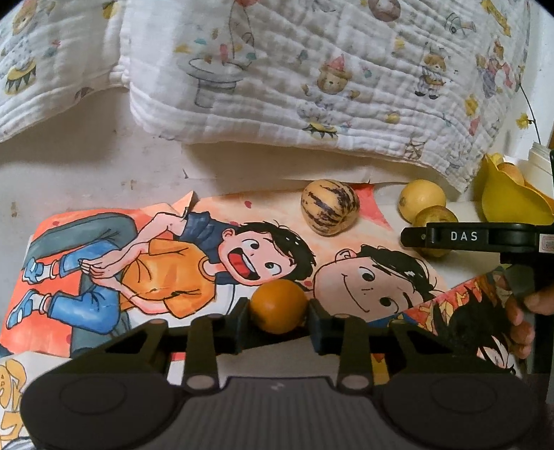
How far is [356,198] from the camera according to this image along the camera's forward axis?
23.1 centimetres

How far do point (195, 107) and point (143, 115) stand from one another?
3.1 centimetres

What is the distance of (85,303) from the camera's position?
0.14 m

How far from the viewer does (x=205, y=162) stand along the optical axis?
200 mm

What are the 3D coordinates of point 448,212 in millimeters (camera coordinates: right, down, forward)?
(170, -15, 223)

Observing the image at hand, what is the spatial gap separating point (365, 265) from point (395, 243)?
5.8cm

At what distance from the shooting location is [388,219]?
0.29 meters

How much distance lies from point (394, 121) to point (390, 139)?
1.9 centimetres

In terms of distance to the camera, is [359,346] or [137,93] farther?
[137,93]

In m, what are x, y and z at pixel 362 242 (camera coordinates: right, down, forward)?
(0.084, 0.017, 0.247)

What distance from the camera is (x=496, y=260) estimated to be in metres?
0.25

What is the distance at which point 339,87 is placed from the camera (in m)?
0.19

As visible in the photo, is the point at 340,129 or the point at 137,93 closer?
the point at 137,93

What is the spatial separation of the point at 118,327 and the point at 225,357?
0.238 ft

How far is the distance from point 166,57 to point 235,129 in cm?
6.2

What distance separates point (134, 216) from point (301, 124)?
6.62 inches

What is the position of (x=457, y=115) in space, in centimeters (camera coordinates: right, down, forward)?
(20.9, -13.2, 23.6)

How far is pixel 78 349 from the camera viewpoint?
0.11 metres

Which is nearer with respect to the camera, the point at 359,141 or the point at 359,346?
the point at 359,346

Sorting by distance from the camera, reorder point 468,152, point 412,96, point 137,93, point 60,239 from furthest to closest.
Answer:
point 468,152 > point 412,96 > point 60,239 > point 137,93

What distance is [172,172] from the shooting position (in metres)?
0.22

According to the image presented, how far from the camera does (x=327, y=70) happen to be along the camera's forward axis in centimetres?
17.8

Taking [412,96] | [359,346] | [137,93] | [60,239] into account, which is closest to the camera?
[359,346]
